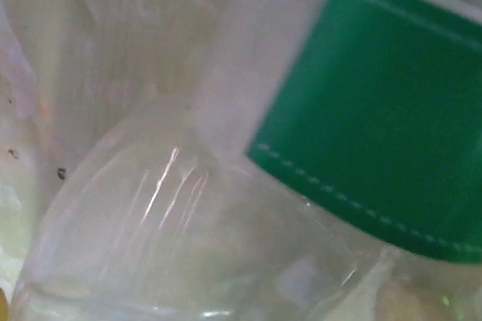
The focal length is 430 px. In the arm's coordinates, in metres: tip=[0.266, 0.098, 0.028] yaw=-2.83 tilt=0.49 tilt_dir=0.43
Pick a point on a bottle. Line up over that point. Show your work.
Bottle: at (282, 234)
Spot straight below the gripper: (218, 266)
Offset right in the image: about 0.015 m
Offset up in the image: about 0.013 m
Image right, in the arm's axes = (cos(yaw), sin(yaw)) = (cos(-2.83), sin(-2.83)) = (-0.952, -0.307)
Image up, in the arm's axes = (-sin(yaw), cos(yaw)) = (0.307, -0.952)
Move = offset right * image right + offset up * image up = 0.015 * (-0.952, -0.307) + 0.013 * (0.307, -0.952) = (-0.010, -0.017) m
Target = tip + move = (0.266, 0.098) + (-0.010, -0.017) = (0.256, 0.081) m
Length of the move = sqrt((-0.010)^2 + (-0.017)^2) = 0.01972 m
Already lined up (within 0.02 m)? 0.01972 < 0.02, so yes
